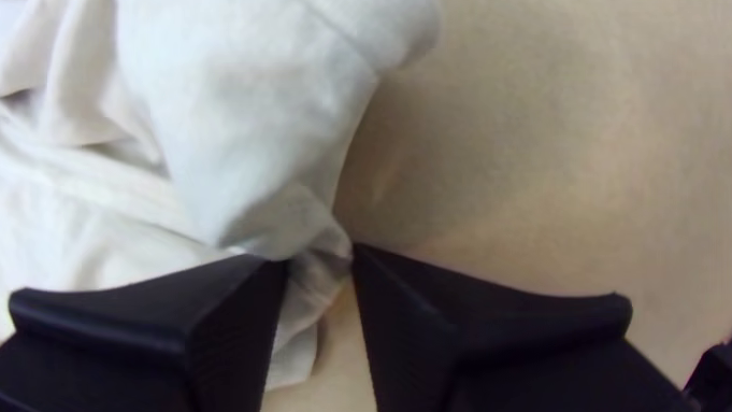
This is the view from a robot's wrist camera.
<question>In this image, is the spot at pixel 82,47 over 0.2 meters away from the camera? Write 1 for yes and 0 for no.</question>
<answer>0</answer>
<question>If I drew a straight line from the spot at pixel 327,38 to the spot at pixel 138,272, how long would it be, in metres?</question>
<answer>0.100</answer>
<question>Give me the direct distance from the spot at pixel 451,116 to the spot at pixel 432,112. [metres]</question>
<answer>0.006</answer>
<question>Given 0.1 meters, is the spot at pixel 327,38 nearer the camera than that? Write 1 for yes and 0 for no.</question>
<answer>1</answer>
<question>distance from the spot at pixel 82,47 to the spot at pixel 8,194, in metres?</question>
<answer>0.091</answer>
<question>the camera and the spot at pixel 432,112 less than 0.08 meters apart? Write 1 for yes and 0 for no.</question>
<answer>0</answer>
<question>distance from camera to the spot at pixel 451,116, in metres?</question>
<answer>0.114</answer>
<question>Say the depth of the spot at pixel 138,272. [metres]</question>
<answer>0.111</answer>
